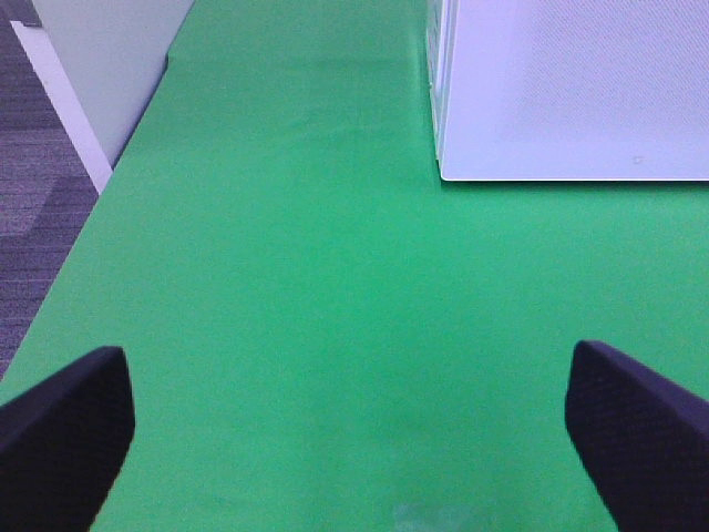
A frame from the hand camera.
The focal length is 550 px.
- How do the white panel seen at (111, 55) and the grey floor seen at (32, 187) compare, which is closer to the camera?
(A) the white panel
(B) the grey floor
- A
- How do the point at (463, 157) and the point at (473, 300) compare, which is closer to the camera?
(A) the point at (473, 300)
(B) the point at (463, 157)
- A
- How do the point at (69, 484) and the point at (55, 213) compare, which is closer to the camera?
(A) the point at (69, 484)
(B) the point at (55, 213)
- A
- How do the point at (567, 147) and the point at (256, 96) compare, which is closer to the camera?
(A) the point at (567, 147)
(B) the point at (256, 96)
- A
